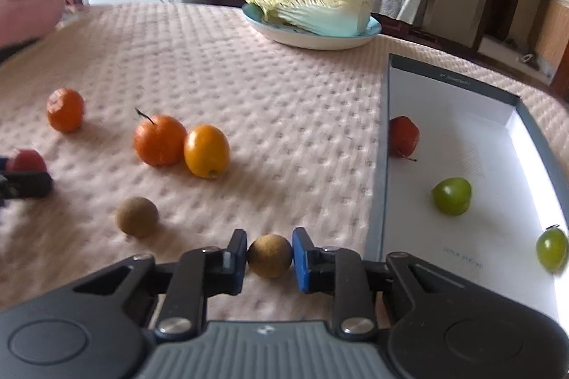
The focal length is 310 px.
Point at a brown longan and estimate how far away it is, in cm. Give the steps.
Location: (270, 255)
Opposite edges: (270, 233), (270, 279)
Size in pixels = 279 - 233 = 46 px
True size: about 2.0 cm
Distance from the camera = focal length * true size / size in pixels = 310 * 2.0 / 46 = 13.5 cm
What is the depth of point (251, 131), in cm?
25.6
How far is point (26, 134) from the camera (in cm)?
23.8
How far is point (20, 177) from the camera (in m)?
0.155
